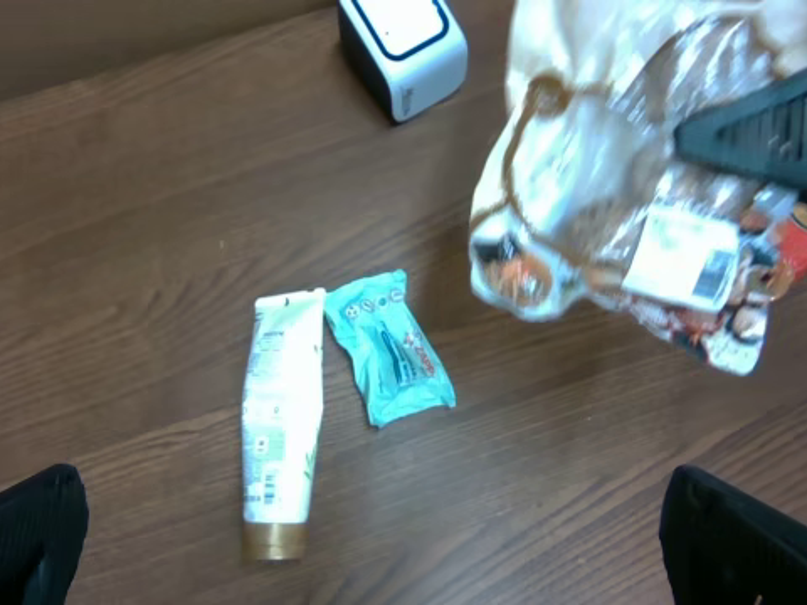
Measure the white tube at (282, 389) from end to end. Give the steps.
Real span ≈ 21.4 cm
Edges: (278, 557), (285, 294)
Apparent span = √((285 - 278)² + (557 - 294)²) = 263 px
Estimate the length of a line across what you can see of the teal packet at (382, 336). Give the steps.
Real span ≈ 12.6 cm
Edges: (359, 279), (414, 412)
Apparent span = √((414 - 359)² + (412 - 279)²) = 144 px
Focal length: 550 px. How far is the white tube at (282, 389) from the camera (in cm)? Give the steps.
Distance = focal length · real span / apparent span = 550 · 21.4 / 263 = 44.8 cm
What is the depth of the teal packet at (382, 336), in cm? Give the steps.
Distance = focal length · real span / apparent span = 550 · 12.6 / 144 = 48.1 cm
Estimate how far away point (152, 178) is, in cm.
53.9
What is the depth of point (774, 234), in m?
0.246
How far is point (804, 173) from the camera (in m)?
0.227
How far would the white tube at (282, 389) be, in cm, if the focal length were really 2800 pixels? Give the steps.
Distance = focal length · real span / apparent span = 2800 · 21.4 / 263 = 227.8 cm
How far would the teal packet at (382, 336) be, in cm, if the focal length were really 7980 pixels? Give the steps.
Distance = focal length · real span / apparent span = 7980 · 12.6 / 144 = 698.2 cm
